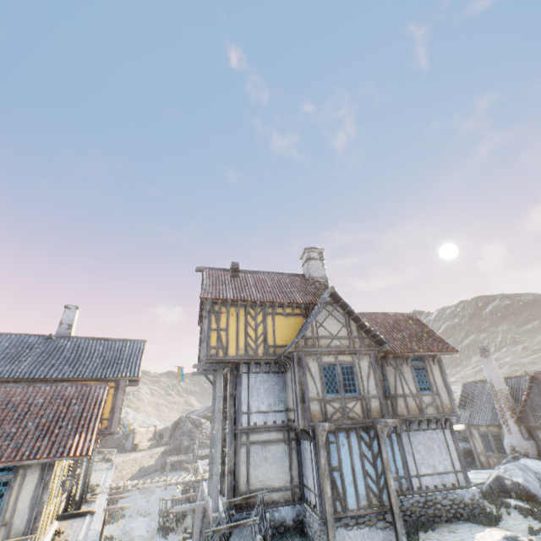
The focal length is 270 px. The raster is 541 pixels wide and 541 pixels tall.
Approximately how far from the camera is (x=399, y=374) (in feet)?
46.0

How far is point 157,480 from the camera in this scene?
2078cm

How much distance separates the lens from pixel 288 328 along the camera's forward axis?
14758 millimetres

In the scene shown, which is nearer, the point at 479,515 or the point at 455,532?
the point at 455,532

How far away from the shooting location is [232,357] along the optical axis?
13250mm

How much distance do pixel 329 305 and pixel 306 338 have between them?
2.19 meters

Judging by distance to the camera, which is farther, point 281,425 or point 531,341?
point 531,341

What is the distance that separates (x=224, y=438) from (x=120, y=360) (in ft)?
31.1

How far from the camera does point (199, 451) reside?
37062 mm

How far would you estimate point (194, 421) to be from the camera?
5131 centimetres

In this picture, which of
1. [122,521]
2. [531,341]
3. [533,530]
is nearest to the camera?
[533,530]

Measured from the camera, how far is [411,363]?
14438mm

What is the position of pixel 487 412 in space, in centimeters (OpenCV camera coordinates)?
(1626, 1062, 2028)

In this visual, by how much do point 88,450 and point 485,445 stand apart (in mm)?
25684

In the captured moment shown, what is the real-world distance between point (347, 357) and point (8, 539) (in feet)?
48.0

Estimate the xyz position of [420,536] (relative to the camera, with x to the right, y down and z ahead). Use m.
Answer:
(5.89, 10.44, 10.62)

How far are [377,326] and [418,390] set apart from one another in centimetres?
391

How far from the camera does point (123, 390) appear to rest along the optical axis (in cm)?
1766

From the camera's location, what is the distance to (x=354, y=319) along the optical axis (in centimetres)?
1354

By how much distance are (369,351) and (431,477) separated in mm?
6386

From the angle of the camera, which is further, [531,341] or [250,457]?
[531,341]

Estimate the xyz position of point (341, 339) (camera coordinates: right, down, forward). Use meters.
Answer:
(3.47, 3.35, 13.16)

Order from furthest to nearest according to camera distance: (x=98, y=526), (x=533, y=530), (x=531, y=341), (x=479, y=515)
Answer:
(x=531, y=341) > (x=98, y=526) > (x=479, y=515) > (x=533, y=530)
